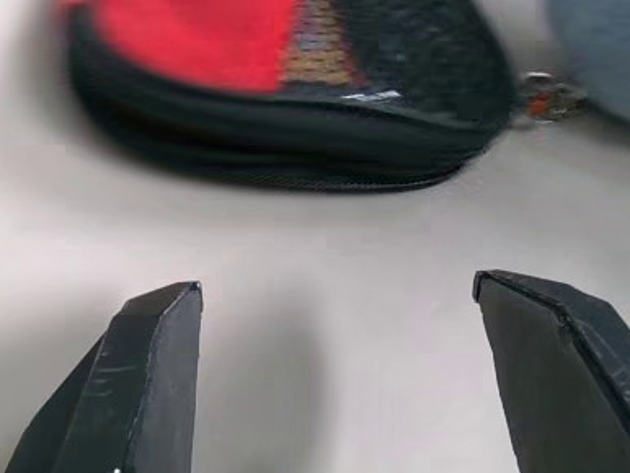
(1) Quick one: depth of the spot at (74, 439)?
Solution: 6.3 cm
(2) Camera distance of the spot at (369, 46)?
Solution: 16.4 cm
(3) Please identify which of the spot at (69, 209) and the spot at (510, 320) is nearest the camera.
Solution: the spot at (510, 320)
